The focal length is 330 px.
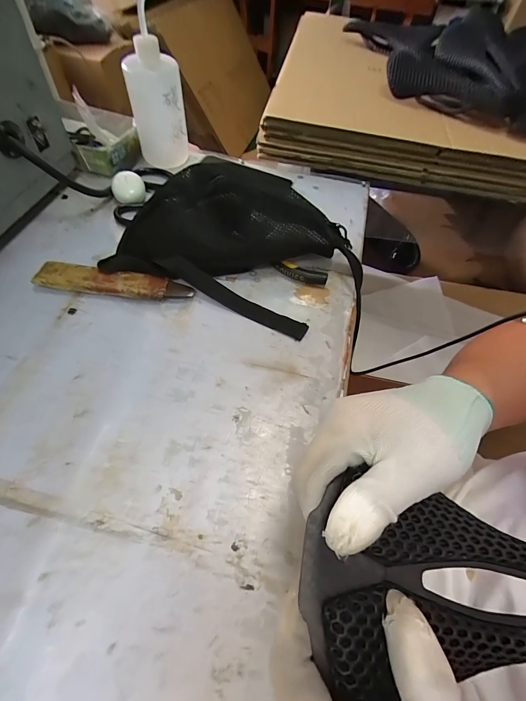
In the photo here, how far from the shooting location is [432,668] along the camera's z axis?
0.147 metres

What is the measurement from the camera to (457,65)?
1.872ft

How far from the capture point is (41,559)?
0.835ft

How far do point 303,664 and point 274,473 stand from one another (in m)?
0.149

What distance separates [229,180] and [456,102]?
45.0cm

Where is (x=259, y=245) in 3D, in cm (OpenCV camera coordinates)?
(-0.5, -13.8, 43.3)

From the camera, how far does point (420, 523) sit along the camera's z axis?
7.62 inches

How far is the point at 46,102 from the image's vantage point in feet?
1.480

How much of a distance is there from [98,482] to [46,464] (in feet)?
0.166

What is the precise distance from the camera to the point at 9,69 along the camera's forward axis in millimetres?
388

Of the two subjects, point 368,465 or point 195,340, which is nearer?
point 368,465

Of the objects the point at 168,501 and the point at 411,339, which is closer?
the point at 168,501

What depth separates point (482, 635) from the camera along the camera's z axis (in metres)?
0.176

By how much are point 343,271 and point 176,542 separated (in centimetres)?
36.8

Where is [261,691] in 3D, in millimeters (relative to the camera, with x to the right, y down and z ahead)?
(-1, 229, 221)

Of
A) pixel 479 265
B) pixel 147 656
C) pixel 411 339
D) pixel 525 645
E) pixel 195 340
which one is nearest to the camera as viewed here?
pixel 525 645

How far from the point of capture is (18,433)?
0.307 m

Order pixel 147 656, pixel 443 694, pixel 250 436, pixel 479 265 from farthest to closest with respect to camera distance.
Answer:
pixel 479 265 > pixel 250 436 > pixel 147 656 > pixel 443 694

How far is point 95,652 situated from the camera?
22.6cm

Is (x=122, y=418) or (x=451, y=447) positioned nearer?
(x=451, y=447)

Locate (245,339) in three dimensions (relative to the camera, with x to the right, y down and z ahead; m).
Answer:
(-0.020, -0.013, 0.383)

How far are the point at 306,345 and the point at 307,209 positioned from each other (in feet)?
0.578

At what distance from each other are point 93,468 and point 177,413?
85 mm
